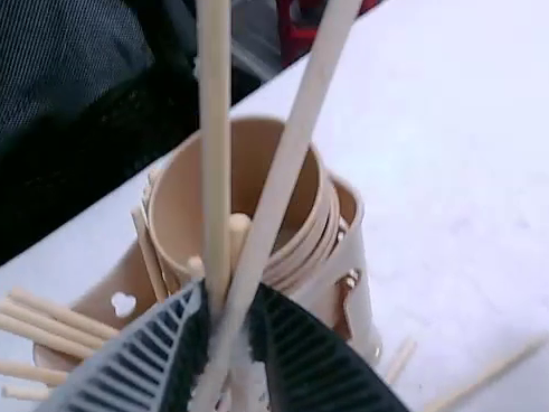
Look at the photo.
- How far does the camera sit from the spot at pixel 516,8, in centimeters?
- 48.1 cm.
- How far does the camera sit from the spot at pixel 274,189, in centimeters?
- 11.6 cm.
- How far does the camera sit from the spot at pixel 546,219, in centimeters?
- 36.3 cm.
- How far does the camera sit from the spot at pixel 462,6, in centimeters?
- 50.0 cm.
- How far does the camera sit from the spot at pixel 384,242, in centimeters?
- 38.3 cm.
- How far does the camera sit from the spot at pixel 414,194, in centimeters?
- 40.0 cm.
